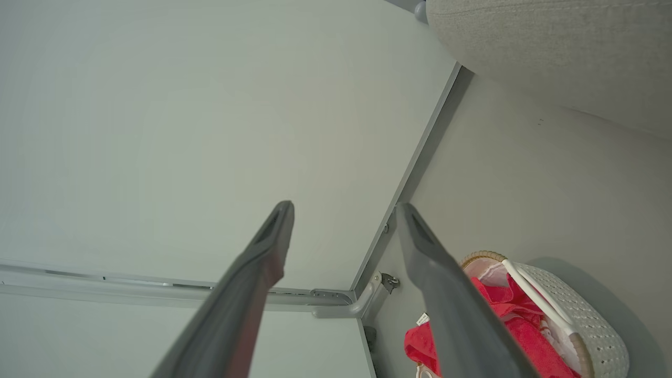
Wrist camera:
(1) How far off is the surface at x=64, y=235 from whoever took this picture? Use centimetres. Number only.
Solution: 72.7
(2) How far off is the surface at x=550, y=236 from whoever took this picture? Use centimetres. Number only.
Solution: 45.1
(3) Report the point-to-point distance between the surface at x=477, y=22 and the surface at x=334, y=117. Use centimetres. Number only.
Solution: 45.5
